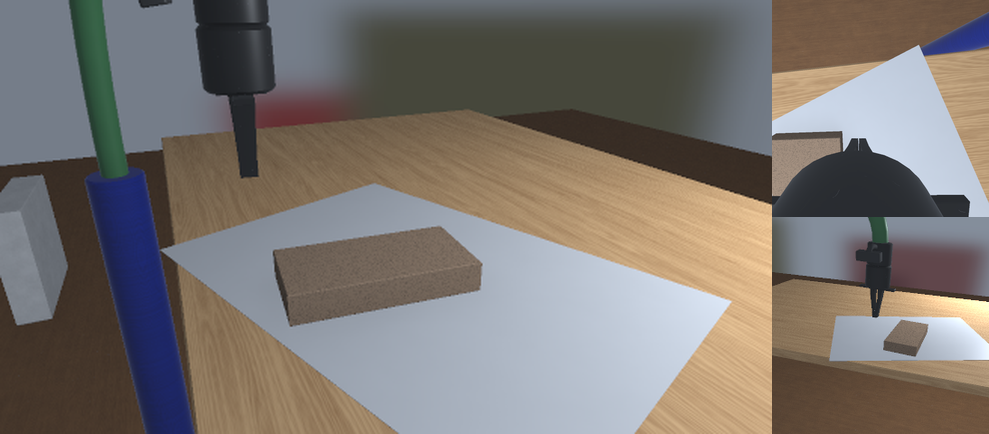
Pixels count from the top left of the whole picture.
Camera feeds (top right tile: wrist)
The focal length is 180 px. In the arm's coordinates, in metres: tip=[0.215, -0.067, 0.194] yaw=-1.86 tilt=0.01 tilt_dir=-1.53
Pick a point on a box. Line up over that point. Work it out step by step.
Box: pixel (797, 154)
Spot straight below the gripper: (858, 121)
Offset right in the image ≈ -0.084 m
Offset up in the image ≈ -0.038 m
Image right, in the arm's axes = (cos(yaw), sin(yaw)) = (cos(-1.86), sin(-1.86)) = (-0.285, -0.958)
Image up, in the arm's axes = (-sin(yaw), cos(yaw)) = (0.958, -0.285)
Move = offset right × image right + offset up × image up = -0.084 × (-0.285, -0.958) + (-0.038) × (0.958, -0.285) = (-0.012, 0.091) m
New position = tip + move = (0.215, -0.067) + (-0.012, 0.091) = (0.203, 0.024) m
Distance to move = √((-0.012)² + 0.091²) = 0.092 m
Lined up already (within 0.02 m)? 0.092 ≥ 0.02, so no
